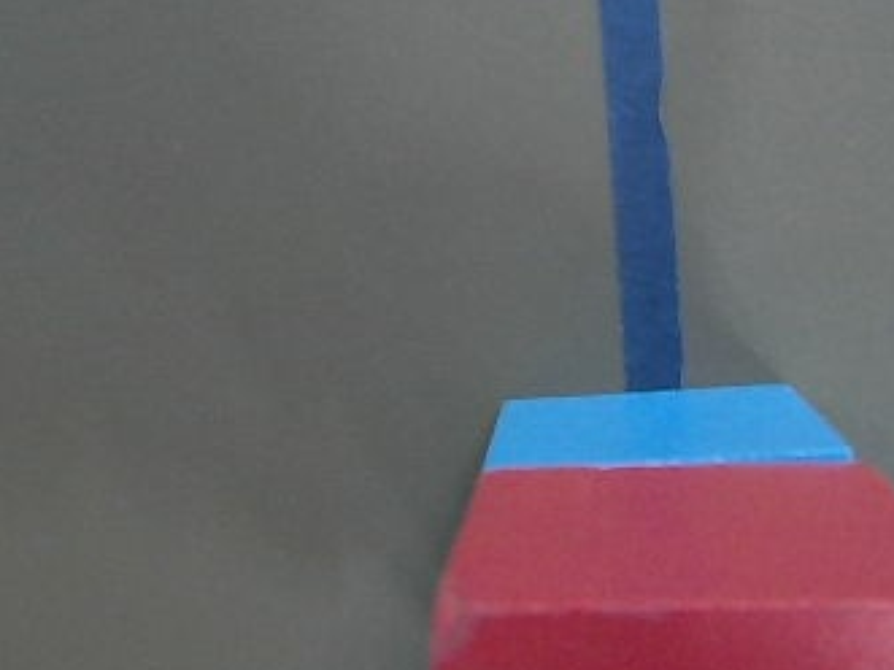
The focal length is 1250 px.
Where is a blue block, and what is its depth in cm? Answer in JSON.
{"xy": [719, 422], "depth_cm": 18.0}
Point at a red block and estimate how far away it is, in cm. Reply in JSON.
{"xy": [671, 638], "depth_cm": 11.0}
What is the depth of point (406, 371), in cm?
20.9
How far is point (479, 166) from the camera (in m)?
0.21
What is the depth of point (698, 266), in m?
0.21
